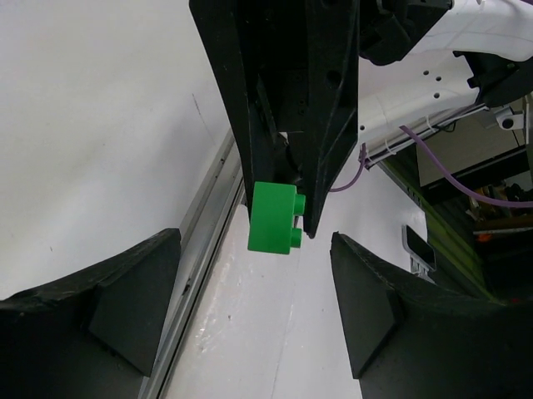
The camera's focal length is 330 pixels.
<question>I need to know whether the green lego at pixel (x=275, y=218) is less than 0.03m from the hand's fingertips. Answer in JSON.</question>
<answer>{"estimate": true}</answer>
